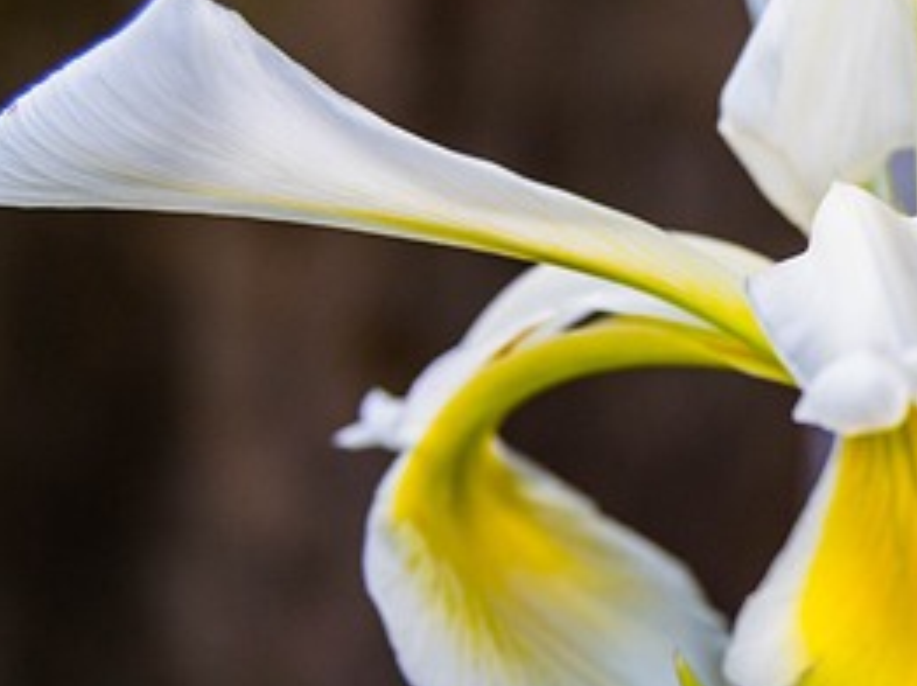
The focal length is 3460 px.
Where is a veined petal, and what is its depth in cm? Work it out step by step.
Position in the image: (292, 159)
Opposite edges: (5, 110), (733, 278)
Apparent size = √((733 - 5)² + (278 - 110)²) = 747 px
Real size ≈ 4.9 cm
Distance = focal length · real size / apparent size = 3460 · 4.9 / 747 = 22.7 cm
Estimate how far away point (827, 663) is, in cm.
21.9
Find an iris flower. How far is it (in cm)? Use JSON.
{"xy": [901, 334], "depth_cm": 21.3}
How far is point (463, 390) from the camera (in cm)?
25.9
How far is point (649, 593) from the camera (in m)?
0.279
